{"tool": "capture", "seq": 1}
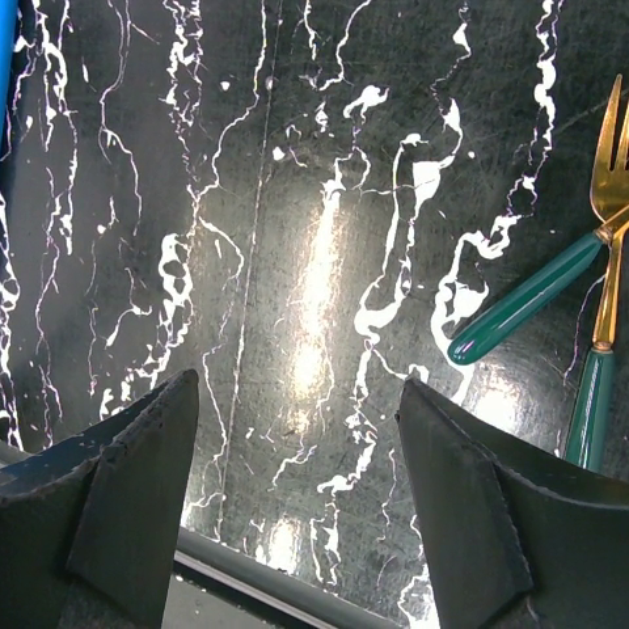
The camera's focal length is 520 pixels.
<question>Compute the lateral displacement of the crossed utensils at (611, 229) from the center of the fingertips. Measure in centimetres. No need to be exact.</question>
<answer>13 right</answer>
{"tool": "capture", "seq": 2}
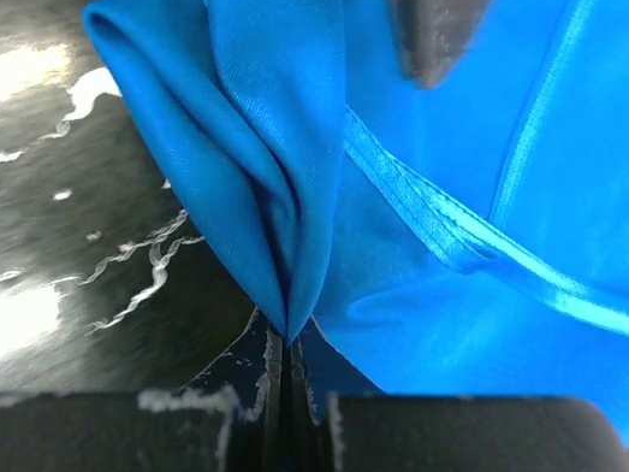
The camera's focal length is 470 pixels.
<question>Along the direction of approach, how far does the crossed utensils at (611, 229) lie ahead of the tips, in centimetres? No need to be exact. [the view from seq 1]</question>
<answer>8</answer>
